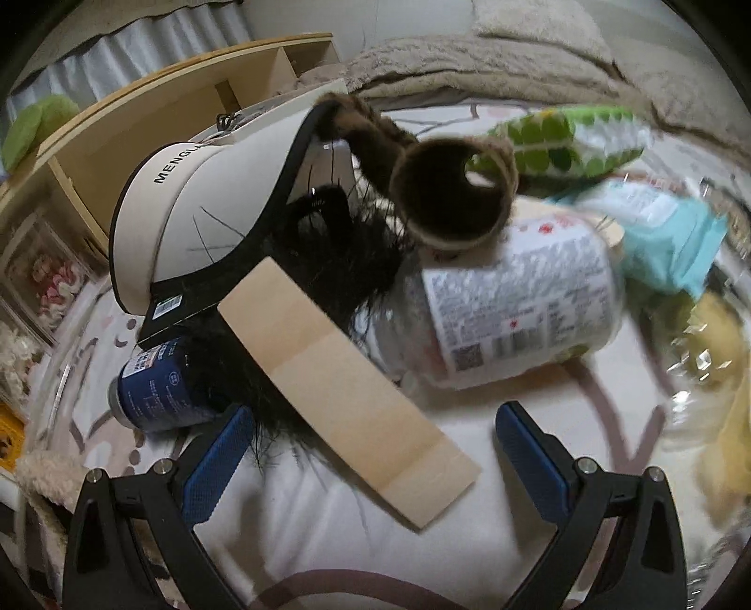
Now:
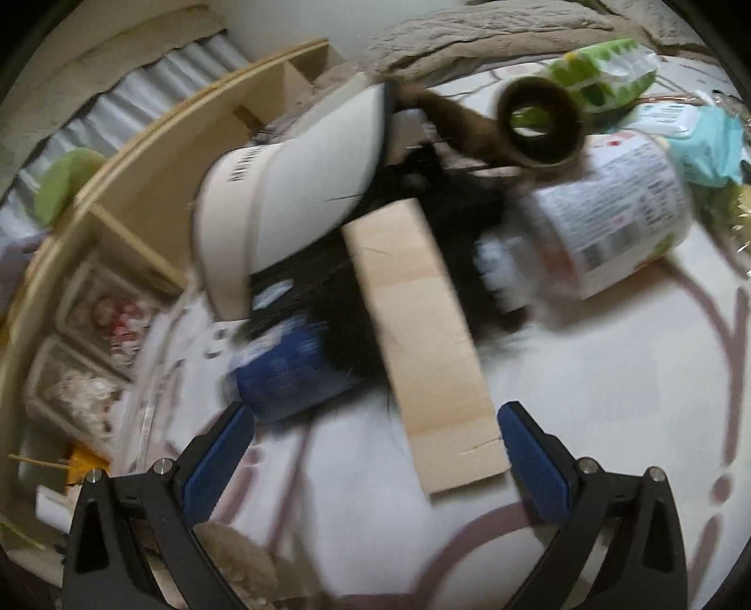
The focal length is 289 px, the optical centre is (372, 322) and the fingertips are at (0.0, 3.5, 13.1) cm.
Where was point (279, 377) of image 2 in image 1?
[151, 397]
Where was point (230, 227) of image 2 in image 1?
[143, 230]
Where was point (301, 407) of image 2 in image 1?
[168, 427]
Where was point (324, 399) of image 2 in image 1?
[189, 424]
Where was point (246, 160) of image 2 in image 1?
[177, 161]
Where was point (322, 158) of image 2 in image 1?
[232, 182]
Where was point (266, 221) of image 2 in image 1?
[170, 234]
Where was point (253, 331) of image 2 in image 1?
[143, 342]
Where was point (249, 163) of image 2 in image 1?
[176, 167]
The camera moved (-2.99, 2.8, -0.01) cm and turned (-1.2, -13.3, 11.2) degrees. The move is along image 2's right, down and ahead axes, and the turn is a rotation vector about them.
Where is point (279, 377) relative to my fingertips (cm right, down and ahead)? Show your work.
In image 1: (151, 397)
Lens distortion: too large to triangulate
Depth by eye ≈ 13.8 cm
Right of the camera ≈ -4.7 cm
Down from the camera ≈ 2.8 cm
From the fingertips = (right, down, depth) - fingertips = (-4.7, 2.8, 13.8) - (0.0, 3.5, 13.1) = (-4.7, -0.7, 0.7) cm
If I closed now, would that point be between the fingertips? maybe
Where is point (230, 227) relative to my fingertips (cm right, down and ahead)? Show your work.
In image 1: (143, 230)
Lens distortion: noticeable, but triangulation still works here
With the camera's turn undone = (143, 230) rotated by (1.2, 13.3, -11.2) degrees = (224, 271)
Shift in y = 271 - 227 = 44 px
Pixels from centre = 271 - 322 = -51 px
Depth = (focal length × move down - pixels from centre × move ahead) / shift = (289 × 2.8 - (-51) × (-0.01)) / 44 = (809.2 - 0.51) / 44 = 808.69 / 44 = 18.4 cm
Right of the camera ≈ -10.3 cm
Down from the camera ≈ -6.9 cm
From the fingertips = (right, down, depth) - fingertips = (-10.3, -6.9, 18.4) - (0.0, 3.5, 13.1) = (-10.3, -10.4, 5.3) cm
If I closed now, would that point be between the fingertips? no
